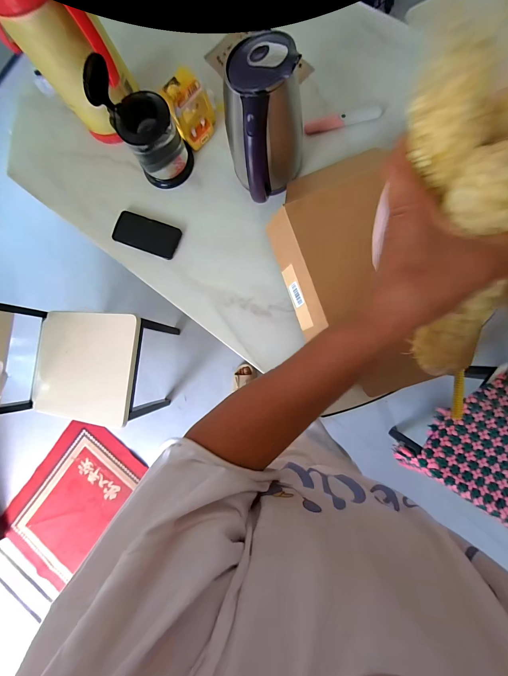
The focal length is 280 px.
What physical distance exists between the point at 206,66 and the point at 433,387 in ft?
4.427

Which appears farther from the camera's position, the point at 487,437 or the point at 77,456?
the point at 77,456

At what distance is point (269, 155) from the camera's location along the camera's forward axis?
0.554m

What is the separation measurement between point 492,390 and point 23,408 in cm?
160.6

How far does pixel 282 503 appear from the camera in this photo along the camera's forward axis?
26.0 cm

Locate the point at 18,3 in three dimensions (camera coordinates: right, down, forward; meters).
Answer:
(-0.387, -0.551, 0.468)

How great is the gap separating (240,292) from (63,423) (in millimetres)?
1581

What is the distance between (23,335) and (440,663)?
4.273 ft

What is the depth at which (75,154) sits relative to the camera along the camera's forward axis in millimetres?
740

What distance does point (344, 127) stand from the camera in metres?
0.649

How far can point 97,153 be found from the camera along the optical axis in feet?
2.414

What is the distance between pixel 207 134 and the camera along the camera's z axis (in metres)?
0.678

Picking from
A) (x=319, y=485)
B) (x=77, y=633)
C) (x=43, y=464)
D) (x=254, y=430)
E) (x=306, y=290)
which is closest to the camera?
(x=77, y=633)

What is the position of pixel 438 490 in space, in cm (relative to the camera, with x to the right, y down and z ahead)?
(79.6, 66.0, 122.6)

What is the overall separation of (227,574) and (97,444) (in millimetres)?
1566

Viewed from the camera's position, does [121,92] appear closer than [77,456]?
Yes

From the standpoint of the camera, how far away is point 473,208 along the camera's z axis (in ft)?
0.585

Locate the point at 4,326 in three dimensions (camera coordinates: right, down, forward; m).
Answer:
(-0.856, -0.039, 0.976)

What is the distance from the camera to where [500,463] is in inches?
33.70

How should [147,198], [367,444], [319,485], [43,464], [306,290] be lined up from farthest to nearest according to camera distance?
[43,464] → [367,444] → [147,198] → [306,290] → [319,485]

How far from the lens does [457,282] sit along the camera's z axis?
0.183 m

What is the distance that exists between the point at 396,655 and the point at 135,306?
1.634 meters
